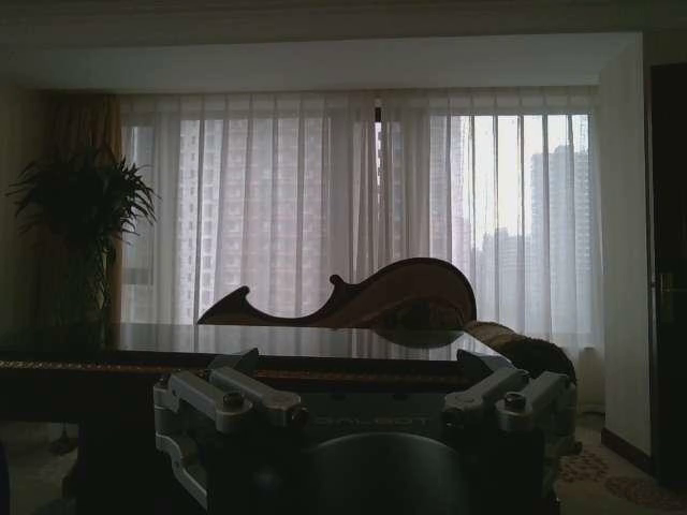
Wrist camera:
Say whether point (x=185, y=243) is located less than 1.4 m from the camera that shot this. no
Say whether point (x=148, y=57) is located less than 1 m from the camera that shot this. no
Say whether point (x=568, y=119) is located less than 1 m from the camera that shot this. no
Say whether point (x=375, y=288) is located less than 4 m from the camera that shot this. yes
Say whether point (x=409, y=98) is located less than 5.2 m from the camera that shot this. yes
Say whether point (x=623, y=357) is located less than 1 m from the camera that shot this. no
